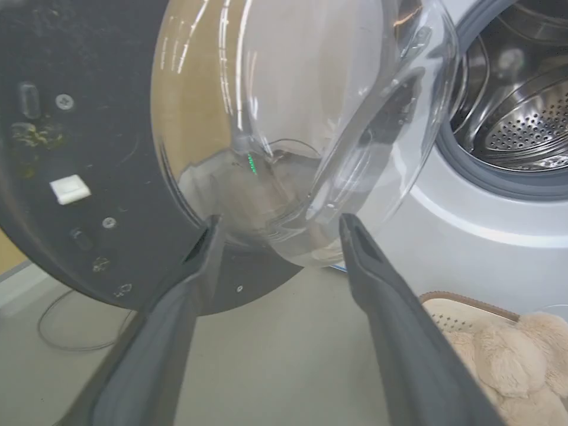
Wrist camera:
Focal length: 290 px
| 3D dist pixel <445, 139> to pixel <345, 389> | 47.7 cm |
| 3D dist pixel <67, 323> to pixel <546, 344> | 91.3 cm |
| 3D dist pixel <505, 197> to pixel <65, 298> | 96.0 cm |
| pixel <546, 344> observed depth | 42.6 cm |
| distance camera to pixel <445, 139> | 46.9 cm |
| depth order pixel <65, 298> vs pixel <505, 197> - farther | Pixel <65, 298> |
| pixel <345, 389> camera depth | 53.2 cm |
